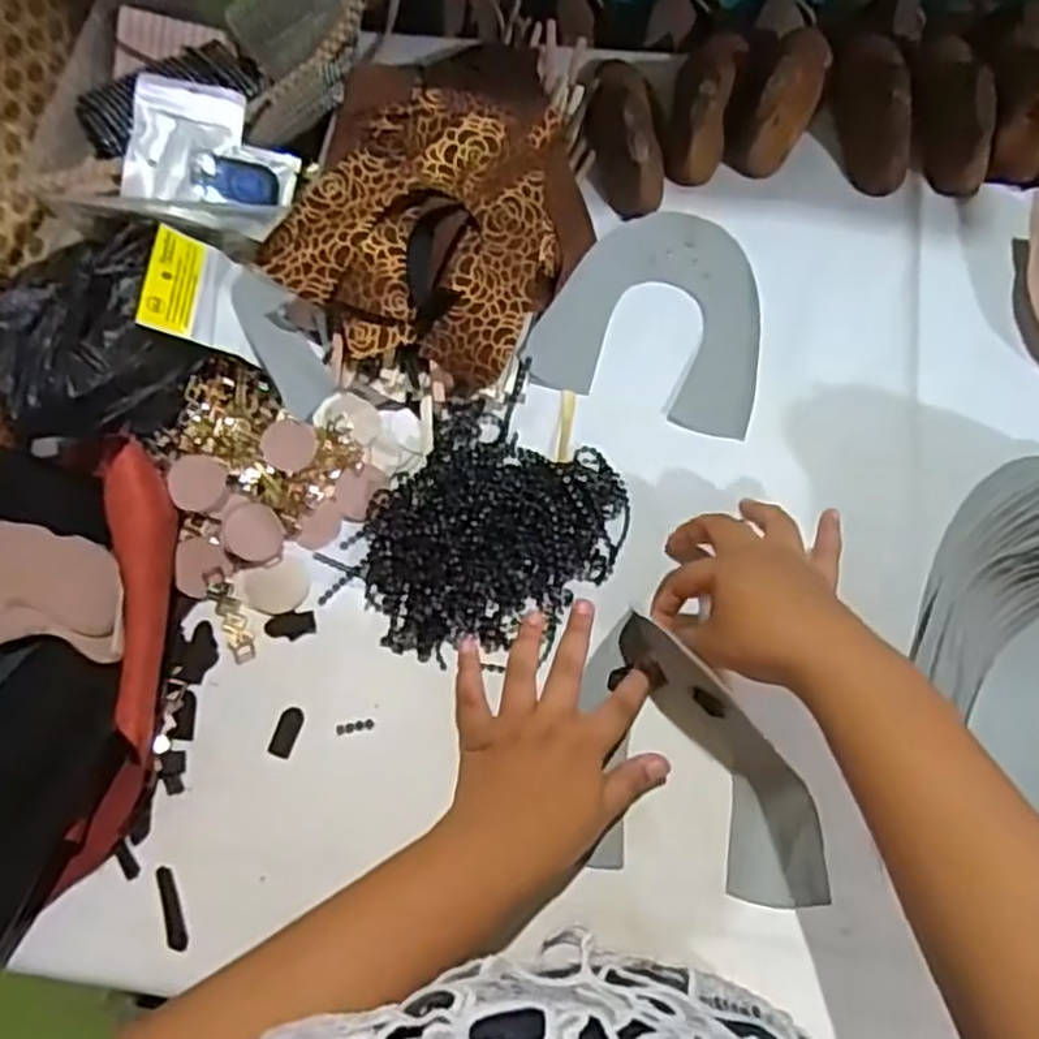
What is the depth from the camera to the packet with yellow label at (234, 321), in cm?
52.3
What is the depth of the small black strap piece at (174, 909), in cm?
43.8
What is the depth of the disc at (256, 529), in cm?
50.1
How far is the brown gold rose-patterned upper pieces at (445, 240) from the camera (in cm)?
55.0
